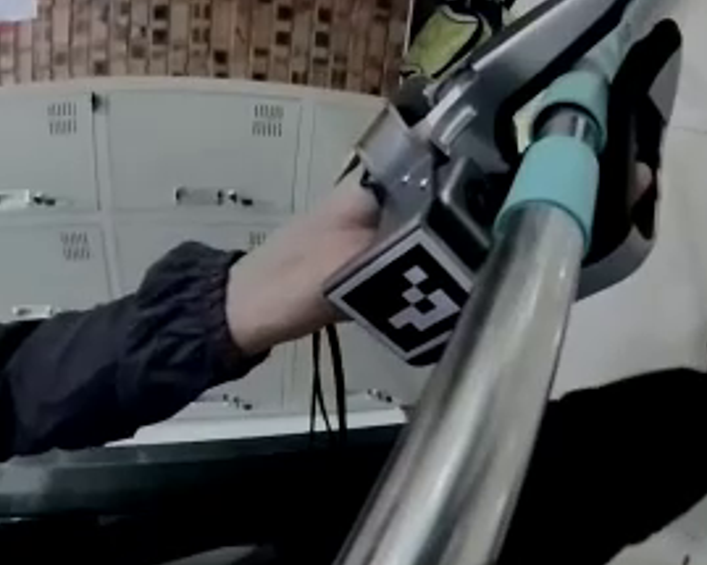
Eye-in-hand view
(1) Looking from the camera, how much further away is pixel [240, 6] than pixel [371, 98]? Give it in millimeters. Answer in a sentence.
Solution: The depth offset of pixel [240, 6] relative to pixel [371, 98] is 186 mm.
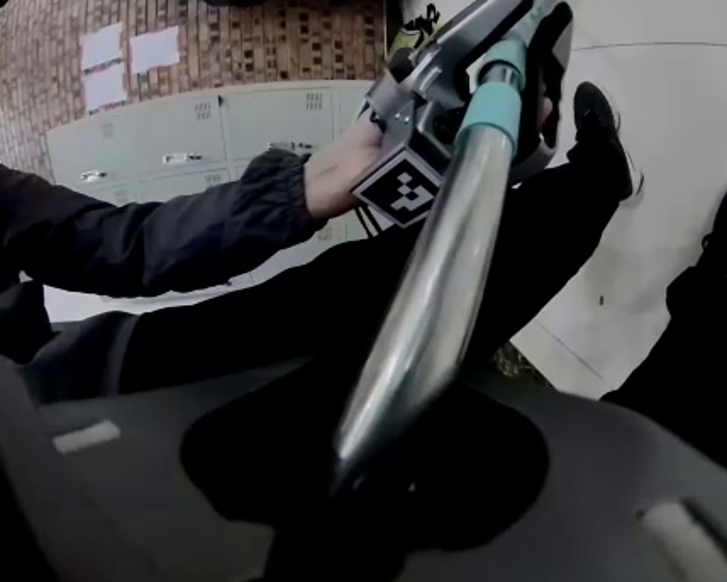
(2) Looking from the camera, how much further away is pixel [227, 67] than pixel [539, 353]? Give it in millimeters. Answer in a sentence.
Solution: The depth offset of pixel [227, 67] relative to pixel [539, 353] is 148 mm.
